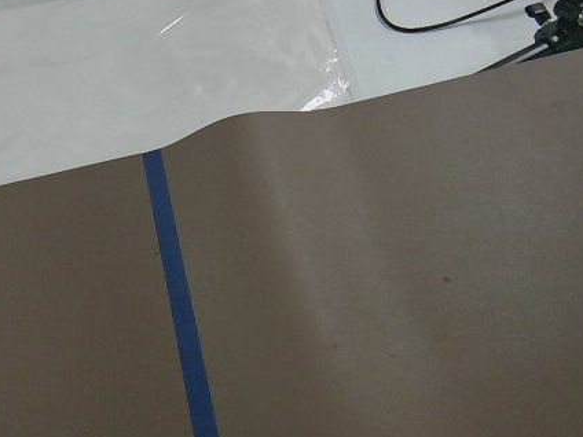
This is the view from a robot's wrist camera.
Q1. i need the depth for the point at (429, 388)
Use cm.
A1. I'd say 26.6 centimeters.

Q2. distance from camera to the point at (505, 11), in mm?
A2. Maybe 544 millimeters.

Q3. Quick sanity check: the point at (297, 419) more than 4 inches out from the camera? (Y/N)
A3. Y.

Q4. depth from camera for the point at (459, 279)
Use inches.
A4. 11.5 inches.

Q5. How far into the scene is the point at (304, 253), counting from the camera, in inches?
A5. Estimated at 12.0 inches.

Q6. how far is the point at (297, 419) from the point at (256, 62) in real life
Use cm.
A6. Around 33.5 centimeters.

